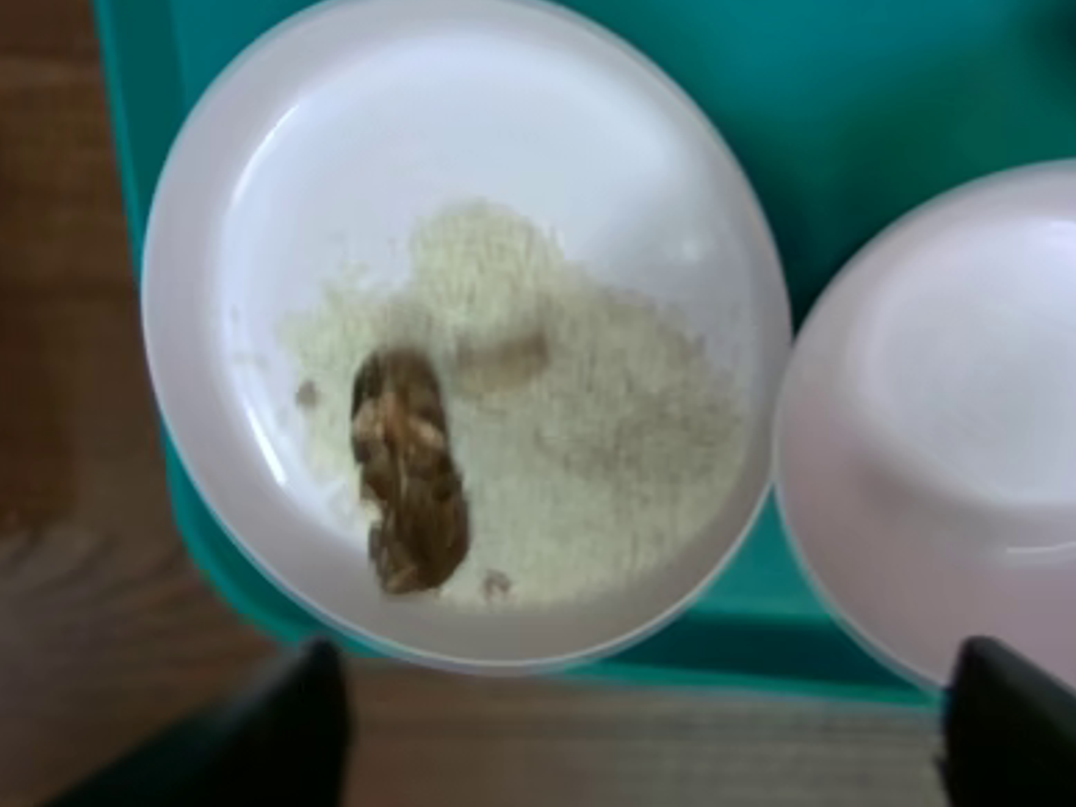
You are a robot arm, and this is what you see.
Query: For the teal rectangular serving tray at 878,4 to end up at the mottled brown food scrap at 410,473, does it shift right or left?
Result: left
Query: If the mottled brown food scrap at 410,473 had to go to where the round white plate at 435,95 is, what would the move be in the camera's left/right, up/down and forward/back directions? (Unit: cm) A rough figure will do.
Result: 1 cm right; 10 cm up; 1 cm back
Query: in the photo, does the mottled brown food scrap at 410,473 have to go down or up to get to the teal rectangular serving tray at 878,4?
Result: up
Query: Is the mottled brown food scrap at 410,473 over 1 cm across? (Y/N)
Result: Y
